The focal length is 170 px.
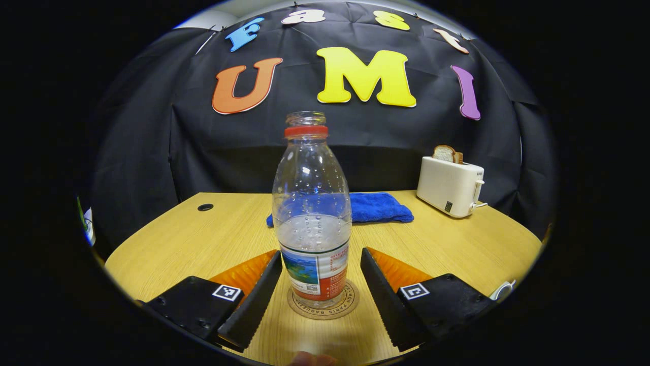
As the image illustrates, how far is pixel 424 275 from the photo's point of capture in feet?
0.273

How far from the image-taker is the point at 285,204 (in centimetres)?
10.0

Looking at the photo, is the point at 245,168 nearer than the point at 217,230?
No

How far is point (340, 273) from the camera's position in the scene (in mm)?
117

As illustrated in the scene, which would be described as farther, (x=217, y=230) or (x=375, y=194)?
(x=375, y=194)

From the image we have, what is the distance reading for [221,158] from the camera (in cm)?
47.4

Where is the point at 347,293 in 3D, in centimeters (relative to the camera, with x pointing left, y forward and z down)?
(-2.7, 14.7, 14.0)

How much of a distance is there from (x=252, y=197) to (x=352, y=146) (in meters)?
0.355

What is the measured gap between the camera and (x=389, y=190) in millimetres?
537

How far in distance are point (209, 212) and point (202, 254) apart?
194 mm

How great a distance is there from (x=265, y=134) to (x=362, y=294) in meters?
0.500

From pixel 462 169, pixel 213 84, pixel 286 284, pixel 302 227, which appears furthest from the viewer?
pixel 213 84

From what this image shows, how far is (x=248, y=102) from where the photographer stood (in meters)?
0.428

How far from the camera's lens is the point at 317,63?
0.395m

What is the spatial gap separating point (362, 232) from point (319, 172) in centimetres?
24.2

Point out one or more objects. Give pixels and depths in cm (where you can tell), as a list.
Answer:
- blue towel (374, 208): 36.6 cm
- round coaster (330, 312)

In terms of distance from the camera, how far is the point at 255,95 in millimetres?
424

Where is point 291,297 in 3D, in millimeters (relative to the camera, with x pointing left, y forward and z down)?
(37, 143, 146)
